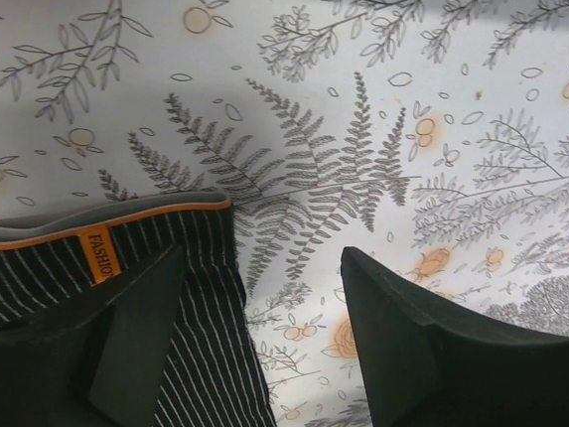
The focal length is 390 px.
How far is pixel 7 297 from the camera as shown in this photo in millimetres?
140

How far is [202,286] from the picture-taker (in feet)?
0.569

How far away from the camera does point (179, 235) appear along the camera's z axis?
0.154m

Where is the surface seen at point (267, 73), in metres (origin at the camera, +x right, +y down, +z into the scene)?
(-0.006, -0.051, 0.140)

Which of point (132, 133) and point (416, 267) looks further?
point (416, 267)

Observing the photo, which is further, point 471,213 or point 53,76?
point 471,213

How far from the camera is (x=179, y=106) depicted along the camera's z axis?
136 mm

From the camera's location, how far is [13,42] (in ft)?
0.364

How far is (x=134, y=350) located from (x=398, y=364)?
64 millimetres

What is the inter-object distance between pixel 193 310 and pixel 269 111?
96 mm

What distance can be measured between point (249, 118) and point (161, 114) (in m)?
0.032

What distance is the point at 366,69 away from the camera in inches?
5.96

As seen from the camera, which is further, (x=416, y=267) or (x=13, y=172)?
(x=416, y=267)

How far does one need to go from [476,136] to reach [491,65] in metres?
0.032

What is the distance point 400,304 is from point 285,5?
103 millimetres

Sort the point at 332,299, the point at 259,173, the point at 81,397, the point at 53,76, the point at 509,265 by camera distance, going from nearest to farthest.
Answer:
the point at 81,397, the point at 53,76, the point at 259,173, the point at 332,299, the point at 509,265

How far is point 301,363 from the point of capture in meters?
0.230

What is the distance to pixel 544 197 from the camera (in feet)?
0.731

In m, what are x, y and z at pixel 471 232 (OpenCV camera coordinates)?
(0.102, 0.011, 0.219)

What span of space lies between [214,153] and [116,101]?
0.039 meters

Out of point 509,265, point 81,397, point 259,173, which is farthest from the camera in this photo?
point 509,265

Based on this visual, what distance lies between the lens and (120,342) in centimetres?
8.6

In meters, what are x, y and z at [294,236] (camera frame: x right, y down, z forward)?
(0.004, 0.011, 0.181)
